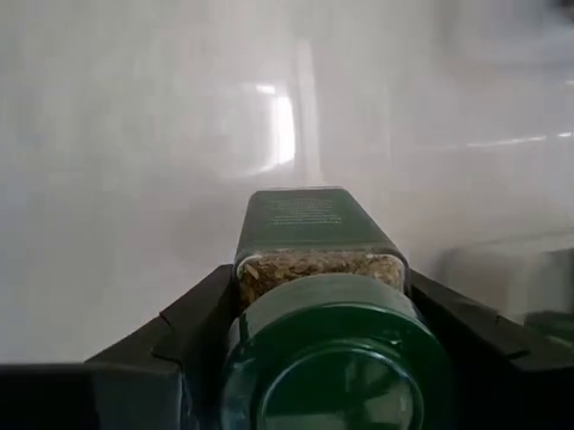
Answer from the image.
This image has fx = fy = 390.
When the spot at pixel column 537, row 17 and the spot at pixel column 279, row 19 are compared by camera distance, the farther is the spot at pixel column 537, row 17.
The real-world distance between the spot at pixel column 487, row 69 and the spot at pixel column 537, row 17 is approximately 2.5 inches.
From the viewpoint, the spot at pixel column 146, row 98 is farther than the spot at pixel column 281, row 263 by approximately 6.1 inches.
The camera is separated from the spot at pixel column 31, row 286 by 9.3 inches.
